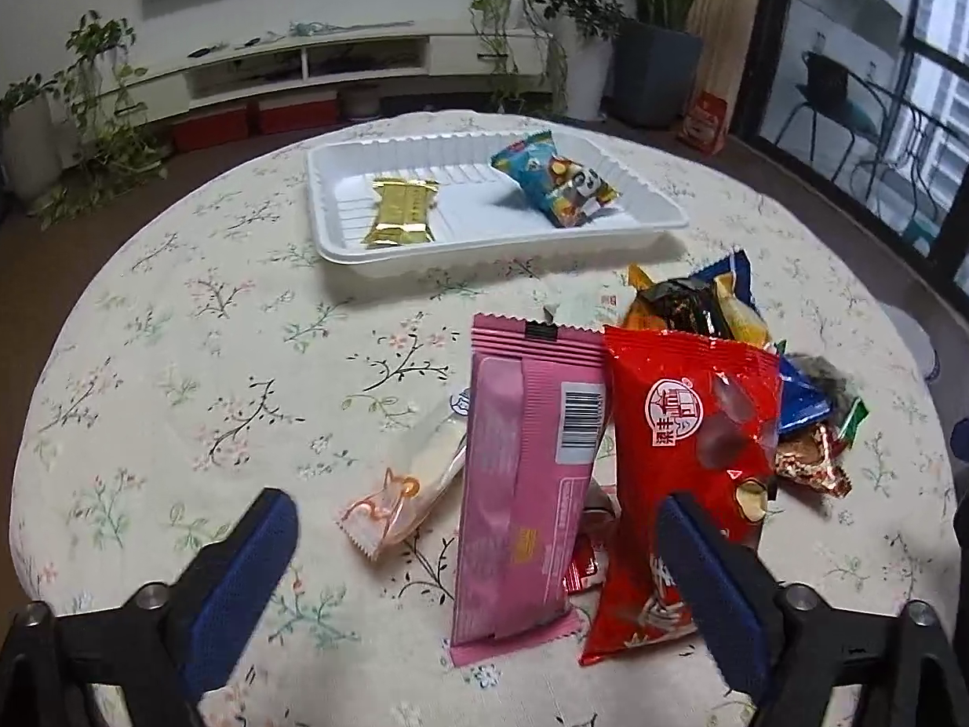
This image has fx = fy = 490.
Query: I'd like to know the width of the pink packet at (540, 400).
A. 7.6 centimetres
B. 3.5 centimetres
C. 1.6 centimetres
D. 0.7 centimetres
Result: B
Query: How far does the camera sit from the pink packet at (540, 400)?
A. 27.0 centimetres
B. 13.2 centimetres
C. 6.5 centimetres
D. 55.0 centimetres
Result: B
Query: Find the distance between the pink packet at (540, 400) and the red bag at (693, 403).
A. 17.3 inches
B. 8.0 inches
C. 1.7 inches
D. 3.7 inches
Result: C
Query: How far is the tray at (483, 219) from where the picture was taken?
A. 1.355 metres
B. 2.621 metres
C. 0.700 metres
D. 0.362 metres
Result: D
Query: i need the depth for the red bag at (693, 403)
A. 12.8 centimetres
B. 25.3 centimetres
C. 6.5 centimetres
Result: A
